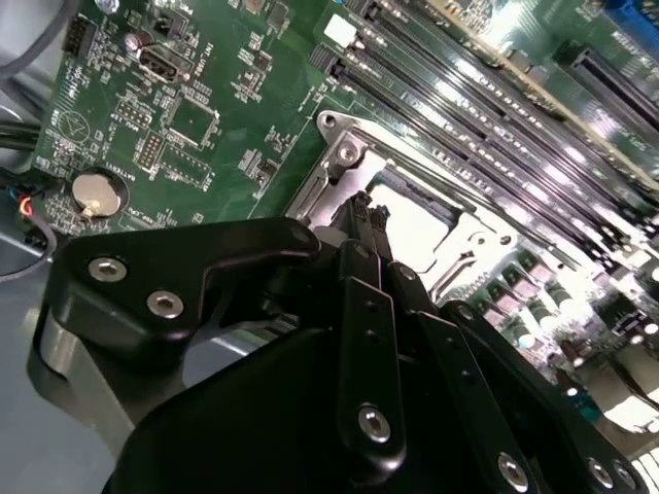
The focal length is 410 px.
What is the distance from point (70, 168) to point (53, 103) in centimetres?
2.6

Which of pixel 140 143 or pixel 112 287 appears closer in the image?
pixel 112 287

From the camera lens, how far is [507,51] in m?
0.145

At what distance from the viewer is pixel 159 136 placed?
0.164m

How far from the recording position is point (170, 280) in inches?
3.09

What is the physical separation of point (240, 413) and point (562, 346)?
7.87 inches

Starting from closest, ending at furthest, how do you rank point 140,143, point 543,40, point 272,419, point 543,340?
point 272,419
point 543,40
point 140,143
point 543,340

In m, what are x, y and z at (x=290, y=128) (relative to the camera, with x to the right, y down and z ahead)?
(-0.015, -0.046, 0.161)

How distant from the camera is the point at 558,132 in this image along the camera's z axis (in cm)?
15.7

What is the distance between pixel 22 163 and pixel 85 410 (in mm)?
166

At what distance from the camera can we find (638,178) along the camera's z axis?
0.166 m

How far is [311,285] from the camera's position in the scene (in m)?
0.113

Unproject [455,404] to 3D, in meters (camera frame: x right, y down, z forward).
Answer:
(0.024, 0.030, 0.076)

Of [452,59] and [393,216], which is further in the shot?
[393,216]

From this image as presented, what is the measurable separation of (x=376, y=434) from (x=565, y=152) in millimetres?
146

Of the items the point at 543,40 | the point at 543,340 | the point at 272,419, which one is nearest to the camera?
the point at 272,419

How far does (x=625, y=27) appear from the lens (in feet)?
0.457

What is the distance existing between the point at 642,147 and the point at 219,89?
16.8 cm

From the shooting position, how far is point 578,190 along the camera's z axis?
0.551ft

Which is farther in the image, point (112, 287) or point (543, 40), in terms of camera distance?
point (543, 40)

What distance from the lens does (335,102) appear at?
0.156m

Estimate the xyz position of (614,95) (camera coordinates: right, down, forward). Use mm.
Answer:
(101, -53, 143)

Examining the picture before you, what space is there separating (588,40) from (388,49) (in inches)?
2.81
